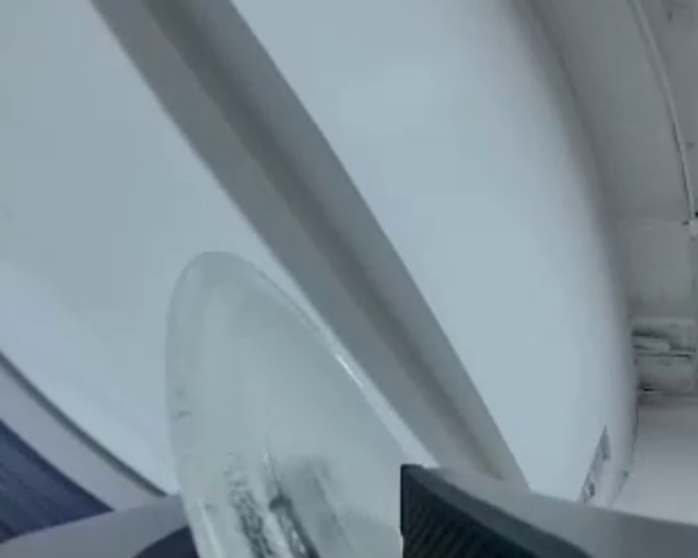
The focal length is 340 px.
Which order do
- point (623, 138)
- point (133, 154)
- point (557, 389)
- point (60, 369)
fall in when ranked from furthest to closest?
point (623, 138) → point (557, 389) → point (133, 154) → point (60, 369)

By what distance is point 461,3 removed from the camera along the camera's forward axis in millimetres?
940

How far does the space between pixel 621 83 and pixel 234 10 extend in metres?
1.795

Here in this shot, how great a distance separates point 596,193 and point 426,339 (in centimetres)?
145.5

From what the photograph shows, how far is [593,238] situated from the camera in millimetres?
1504

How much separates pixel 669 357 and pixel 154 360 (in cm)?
305.4

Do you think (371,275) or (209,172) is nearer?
(209,172)

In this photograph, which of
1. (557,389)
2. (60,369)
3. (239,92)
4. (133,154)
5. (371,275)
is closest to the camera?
(60,369)

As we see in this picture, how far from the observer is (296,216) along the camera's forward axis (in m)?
0.763

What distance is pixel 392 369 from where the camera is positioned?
2.991 ft

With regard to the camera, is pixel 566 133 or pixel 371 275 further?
pixel 566 133

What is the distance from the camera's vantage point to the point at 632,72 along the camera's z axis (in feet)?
4.092

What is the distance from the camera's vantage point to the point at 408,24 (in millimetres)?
782

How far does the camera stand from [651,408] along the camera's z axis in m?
2.181

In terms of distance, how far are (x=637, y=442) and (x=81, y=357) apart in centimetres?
337.5

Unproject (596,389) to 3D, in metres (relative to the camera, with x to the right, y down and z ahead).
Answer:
(1.289, 0.565, 1.511)

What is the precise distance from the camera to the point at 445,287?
0.797 m

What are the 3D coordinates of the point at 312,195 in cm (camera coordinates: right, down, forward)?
(-8.2, -18.9, 76.6)

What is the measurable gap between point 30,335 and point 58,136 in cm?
35.0

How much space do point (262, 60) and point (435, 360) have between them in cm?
81.6

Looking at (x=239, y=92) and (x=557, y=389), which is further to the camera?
(x=557, y=389)

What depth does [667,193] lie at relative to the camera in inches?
57.29

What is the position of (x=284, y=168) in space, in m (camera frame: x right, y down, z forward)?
(-0.141, -0.247, 0.743)
